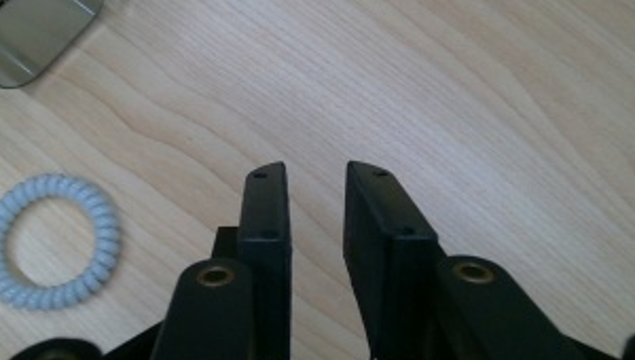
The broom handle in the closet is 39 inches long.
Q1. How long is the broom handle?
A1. 39 inches.

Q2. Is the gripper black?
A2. Yes, it is.

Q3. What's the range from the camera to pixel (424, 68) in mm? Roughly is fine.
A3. Maybe 212 millimetres.

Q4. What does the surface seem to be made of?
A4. Wood or wood laminate.

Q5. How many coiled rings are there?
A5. There is one coiled ring.

